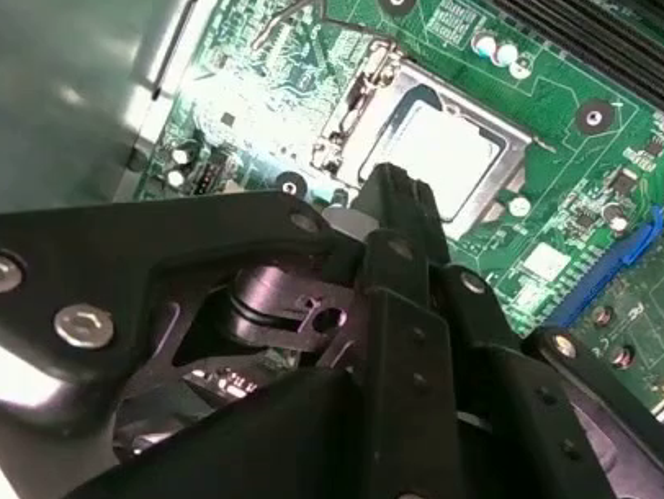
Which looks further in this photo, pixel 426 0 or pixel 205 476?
pixel 426 0

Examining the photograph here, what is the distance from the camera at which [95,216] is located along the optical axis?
0.090 meters

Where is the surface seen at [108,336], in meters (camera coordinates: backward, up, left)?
(-0.072, -0.010, 0.025)

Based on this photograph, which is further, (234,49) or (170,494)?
(234,49)

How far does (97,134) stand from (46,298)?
0.448 feet

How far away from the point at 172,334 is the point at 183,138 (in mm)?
147

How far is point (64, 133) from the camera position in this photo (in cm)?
17.0

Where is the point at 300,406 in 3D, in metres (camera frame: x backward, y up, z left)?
(-0.081, -0.020, 0.004)

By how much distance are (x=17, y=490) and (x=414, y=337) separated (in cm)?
5.3

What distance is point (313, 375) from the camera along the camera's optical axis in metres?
0.088

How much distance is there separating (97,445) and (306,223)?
5.5 cm

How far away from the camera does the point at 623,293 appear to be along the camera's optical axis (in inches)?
8.37

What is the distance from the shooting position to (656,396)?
174 mm

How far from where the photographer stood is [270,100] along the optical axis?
22.2 cm

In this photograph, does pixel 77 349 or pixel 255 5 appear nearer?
pixel 77 349

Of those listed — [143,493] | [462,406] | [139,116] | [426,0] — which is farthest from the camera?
[139,116]

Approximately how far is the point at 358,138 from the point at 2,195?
4.46 inches

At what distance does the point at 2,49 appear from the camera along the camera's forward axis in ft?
0.378

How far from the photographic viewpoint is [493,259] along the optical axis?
0.239 metres

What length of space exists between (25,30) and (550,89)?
6.13 inches

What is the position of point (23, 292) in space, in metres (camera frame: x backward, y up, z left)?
(-0.072, -0.005, 0.034)

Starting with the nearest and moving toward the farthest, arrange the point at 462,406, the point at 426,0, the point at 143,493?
the point at 143,493, the point at 462,406, the point at 426,0

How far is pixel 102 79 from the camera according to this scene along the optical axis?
176 millimetres
